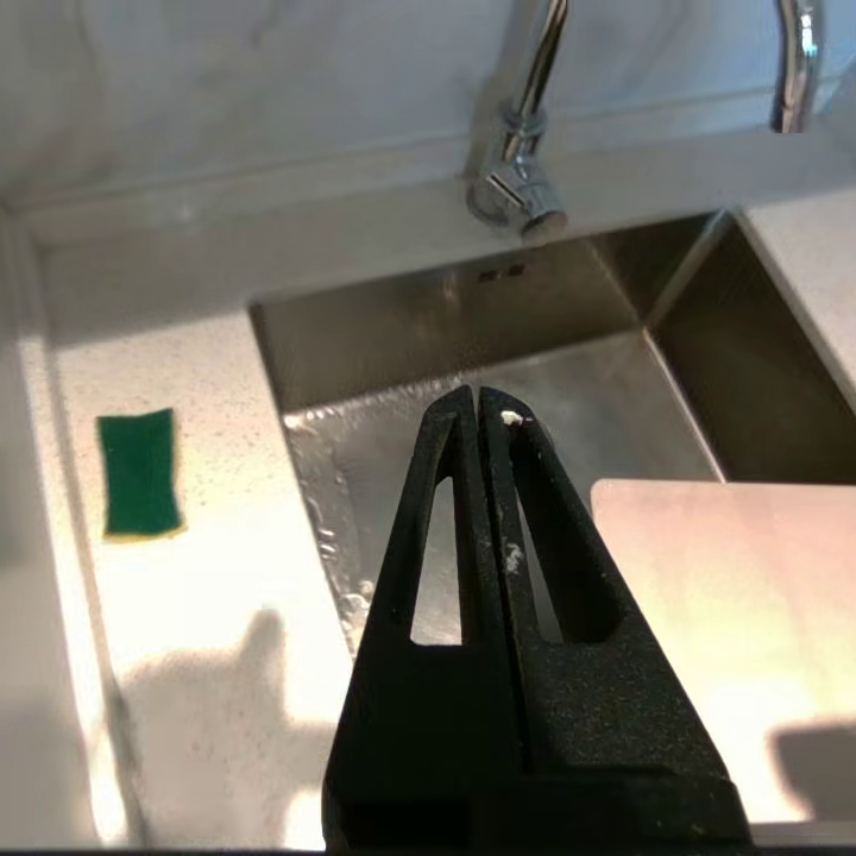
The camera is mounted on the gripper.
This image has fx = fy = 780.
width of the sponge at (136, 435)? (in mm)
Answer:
My estimate is 46 mm.
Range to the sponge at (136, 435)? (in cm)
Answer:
The camera is 58.3 cm from the sponge at (136, 435).
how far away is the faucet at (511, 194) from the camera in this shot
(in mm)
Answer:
Roughly 657 mm.
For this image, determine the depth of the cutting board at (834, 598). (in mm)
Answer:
611 mm or so.
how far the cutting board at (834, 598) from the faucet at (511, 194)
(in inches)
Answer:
Just about 16.6 in.
